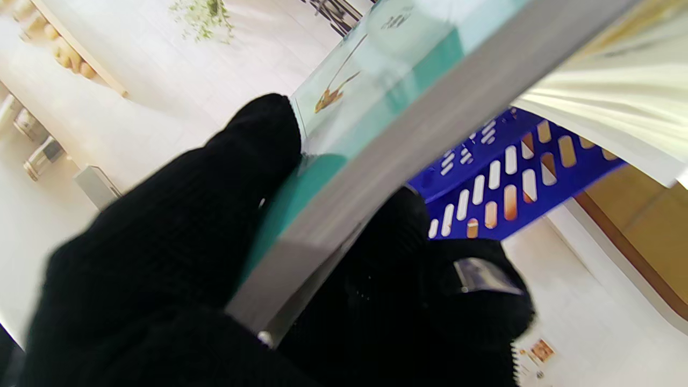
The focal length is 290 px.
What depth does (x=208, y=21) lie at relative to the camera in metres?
0.628

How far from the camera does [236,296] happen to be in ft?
0.225

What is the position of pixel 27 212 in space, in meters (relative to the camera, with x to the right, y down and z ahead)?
(-0.725, 0.021, 0.685)

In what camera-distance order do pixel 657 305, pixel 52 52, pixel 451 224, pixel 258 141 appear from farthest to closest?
pixel 52 52 > pixel 657 305 > pixel 451 224 > pixel 258 141

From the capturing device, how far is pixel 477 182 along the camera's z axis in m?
0.337

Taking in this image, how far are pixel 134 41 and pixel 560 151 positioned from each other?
824mm

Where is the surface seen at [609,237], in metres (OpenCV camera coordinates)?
(0.560, 0.069, 0.585)

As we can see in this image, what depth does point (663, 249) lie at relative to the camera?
57.5 cm

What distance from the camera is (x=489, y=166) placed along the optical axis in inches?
13.34

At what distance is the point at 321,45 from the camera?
0.593 m

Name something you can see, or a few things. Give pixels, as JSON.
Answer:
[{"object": "teal book", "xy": [375, 107]}]

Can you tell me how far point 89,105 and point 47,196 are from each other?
0.236m

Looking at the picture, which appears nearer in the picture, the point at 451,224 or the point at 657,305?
the point at 451,224

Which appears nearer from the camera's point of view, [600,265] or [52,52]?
[600,265]

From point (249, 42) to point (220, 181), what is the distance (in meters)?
0.653

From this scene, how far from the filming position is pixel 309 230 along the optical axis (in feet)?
0.217

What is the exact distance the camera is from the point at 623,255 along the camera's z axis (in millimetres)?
581

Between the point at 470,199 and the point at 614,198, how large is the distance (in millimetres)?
488
